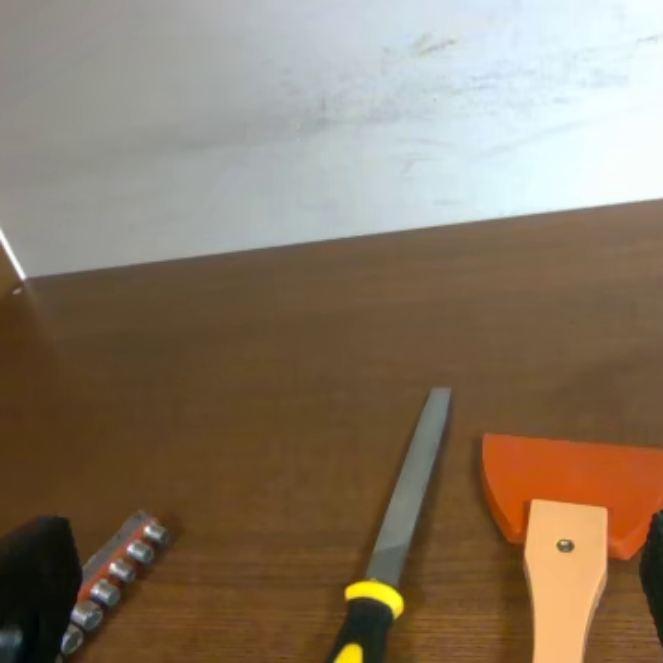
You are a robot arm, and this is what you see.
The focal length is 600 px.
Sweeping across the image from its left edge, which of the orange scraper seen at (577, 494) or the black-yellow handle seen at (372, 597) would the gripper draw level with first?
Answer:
The black-yellow handle
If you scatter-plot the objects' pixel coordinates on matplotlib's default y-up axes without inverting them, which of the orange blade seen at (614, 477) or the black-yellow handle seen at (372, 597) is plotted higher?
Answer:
The black-yellow handle
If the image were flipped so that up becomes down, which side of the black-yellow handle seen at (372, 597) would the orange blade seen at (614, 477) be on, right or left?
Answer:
Right
